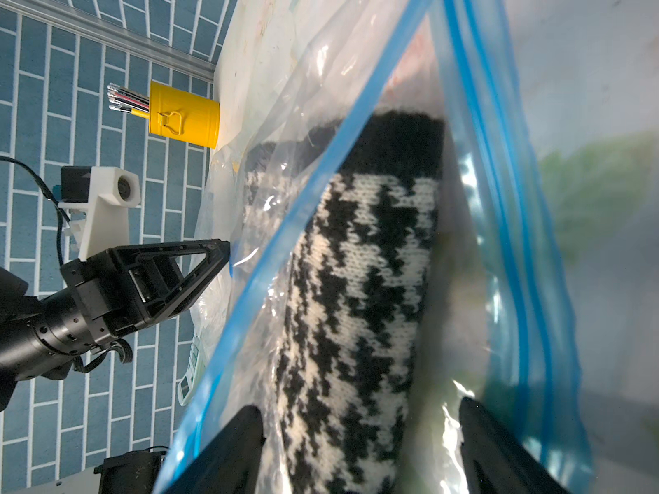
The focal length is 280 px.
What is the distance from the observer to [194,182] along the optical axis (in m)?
0.740

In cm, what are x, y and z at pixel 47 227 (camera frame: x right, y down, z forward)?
(-56.4, -3.7, 60.6)

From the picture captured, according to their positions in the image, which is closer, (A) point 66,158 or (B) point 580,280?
(B) point 580,280

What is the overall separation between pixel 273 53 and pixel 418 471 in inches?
13.94

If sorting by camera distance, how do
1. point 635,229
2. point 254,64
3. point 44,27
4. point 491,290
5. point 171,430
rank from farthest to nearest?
point 171,430
point 44,27
point 254,64
point 491,290
point 635,229

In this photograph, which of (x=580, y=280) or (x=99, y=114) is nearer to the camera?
(x=580, y=280)

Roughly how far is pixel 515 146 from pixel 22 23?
0.899 m

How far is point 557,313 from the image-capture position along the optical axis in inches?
2.83

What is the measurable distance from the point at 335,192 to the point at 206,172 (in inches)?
29.61

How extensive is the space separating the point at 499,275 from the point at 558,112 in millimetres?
47

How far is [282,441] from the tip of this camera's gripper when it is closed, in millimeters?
40

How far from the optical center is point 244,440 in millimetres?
81

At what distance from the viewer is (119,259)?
0.742 ft

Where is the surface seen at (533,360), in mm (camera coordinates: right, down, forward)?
(60, 31, 76)

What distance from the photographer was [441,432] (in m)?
0.101

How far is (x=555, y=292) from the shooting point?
73 mm

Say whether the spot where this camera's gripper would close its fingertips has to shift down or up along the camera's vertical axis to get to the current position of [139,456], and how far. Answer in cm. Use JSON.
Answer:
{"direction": "down", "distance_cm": 24.6}

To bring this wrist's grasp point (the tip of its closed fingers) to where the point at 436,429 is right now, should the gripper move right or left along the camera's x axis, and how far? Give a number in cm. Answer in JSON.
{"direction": "right", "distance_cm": 3.4}

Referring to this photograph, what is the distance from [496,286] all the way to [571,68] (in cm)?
6.1

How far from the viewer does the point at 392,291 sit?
8.6 cm

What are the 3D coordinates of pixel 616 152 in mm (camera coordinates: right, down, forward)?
(71, -22, 64)

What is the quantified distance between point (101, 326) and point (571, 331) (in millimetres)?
290

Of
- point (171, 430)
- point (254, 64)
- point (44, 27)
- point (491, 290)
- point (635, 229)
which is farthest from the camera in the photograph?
point (171, 430)

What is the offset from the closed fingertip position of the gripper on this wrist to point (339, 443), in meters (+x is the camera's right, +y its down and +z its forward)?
(-0.005, 0.008, -0.003)

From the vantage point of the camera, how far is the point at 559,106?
7.5 centimetres

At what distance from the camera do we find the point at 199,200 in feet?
2.448

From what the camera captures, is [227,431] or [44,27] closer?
[227,431]
